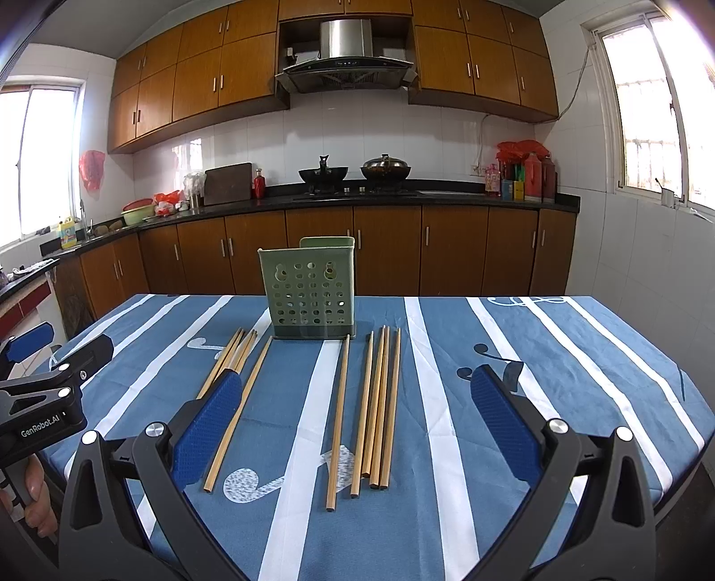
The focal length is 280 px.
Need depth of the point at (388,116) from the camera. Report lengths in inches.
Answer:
68.7 inches.
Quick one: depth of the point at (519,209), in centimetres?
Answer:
142.9 centimetres.
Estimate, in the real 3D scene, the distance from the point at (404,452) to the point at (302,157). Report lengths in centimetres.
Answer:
204.2 centimetres.
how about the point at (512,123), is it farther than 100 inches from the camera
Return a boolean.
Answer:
False
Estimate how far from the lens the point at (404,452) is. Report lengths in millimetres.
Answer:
222 millimetres.
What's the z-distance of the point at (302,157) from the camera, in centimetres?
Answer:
185.8 centimetres.
